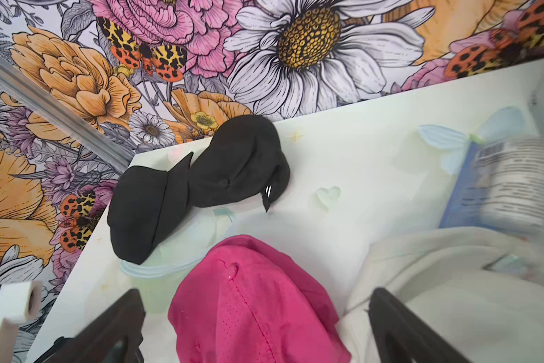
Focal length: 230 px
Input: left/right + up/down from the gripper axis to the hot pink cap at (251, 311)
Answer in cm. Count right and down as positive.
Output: (-0.6, 15.5)
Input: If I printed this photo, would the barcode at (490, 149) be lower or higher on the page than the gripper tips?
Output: Higher
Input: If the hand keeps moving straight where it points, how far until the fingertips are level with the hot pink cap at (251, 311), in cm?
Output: 9.5
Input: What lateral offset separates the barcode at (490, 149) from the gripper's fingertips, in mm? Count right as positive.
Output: 259
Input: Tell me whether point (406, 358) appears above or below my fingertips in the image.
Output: Below
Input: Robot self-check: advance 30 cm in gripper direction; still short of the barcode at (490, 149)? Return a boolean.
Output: False
